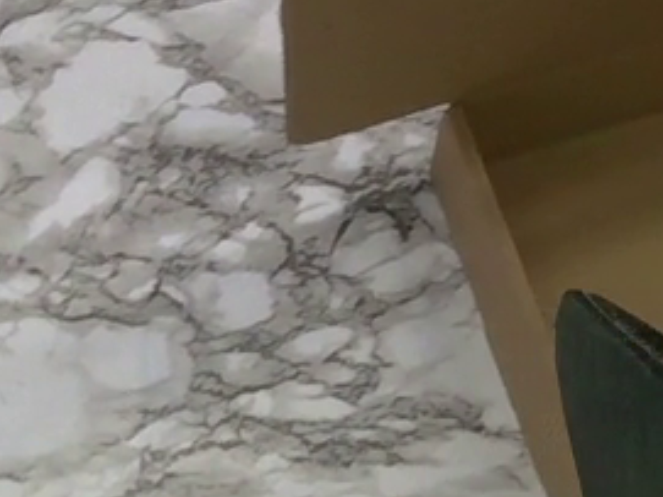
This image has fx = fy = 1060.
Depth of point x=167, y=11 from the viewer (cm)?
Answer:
41.2
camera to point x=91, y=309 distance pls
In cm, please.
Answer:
37.8
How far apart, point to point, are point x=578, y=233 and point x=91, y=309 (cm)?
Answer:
17.6
